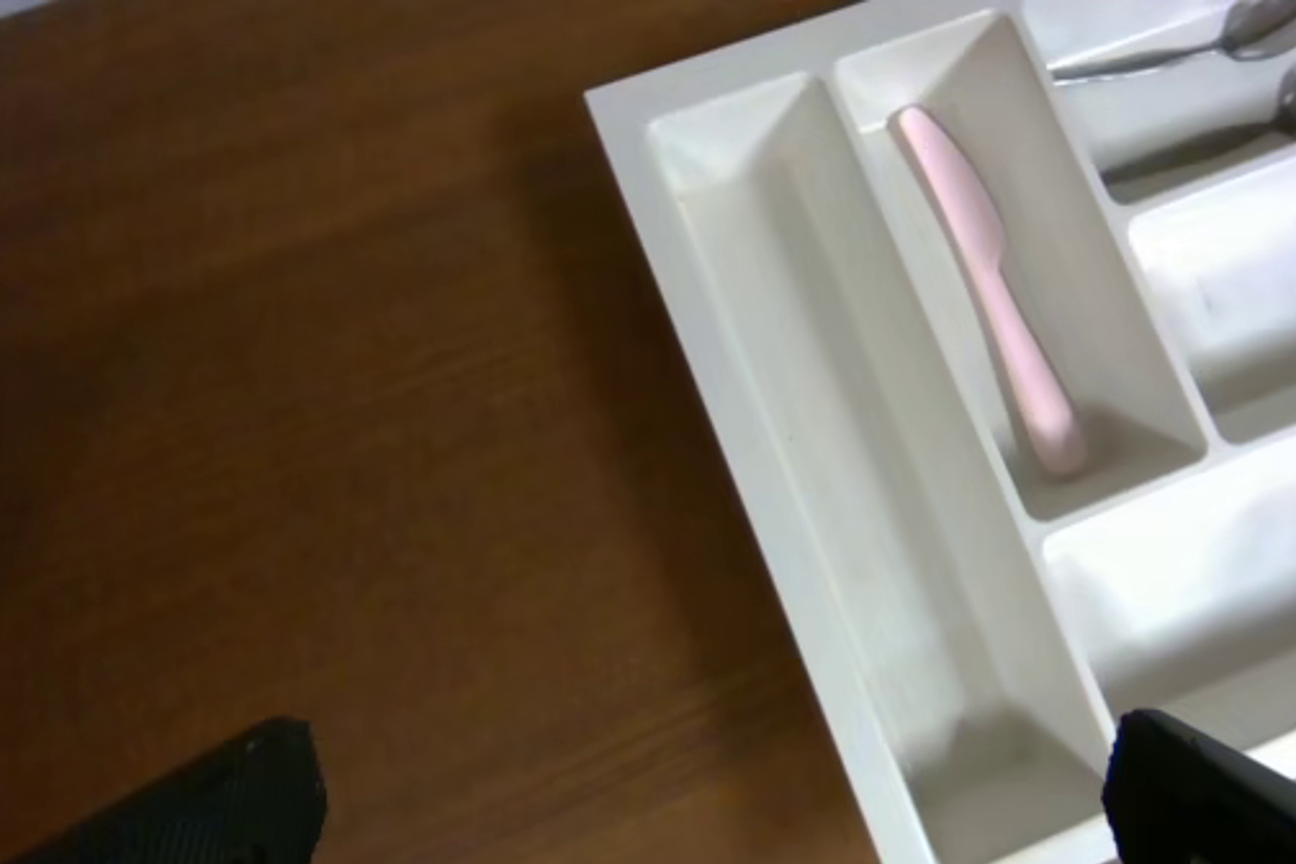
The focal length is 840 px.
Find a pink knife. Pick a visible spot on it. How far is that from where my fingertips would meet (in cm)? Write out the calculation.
Where the fingertips would meet: pixel (712, 760), depth ≈ 9.5 cm
Pink knife: pixel (955, 183), depth ≈ 37.0 cm
Ahead = object depth - fingertip depth = 37.0 - 9.5 = 27.5 cm
Right of the fingertips ≈ 10.5 cm
Down from the fingertips ≈ -15.9 cm
Straight-line distance = √(ahead² + right² + down²) = √(27.5² + 10.5² + (-15.9)²) = 33.5 cm
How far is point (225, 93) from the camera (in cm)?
36.7
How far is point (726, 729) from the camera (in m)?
0.337
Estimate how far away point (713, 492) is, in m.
0.350
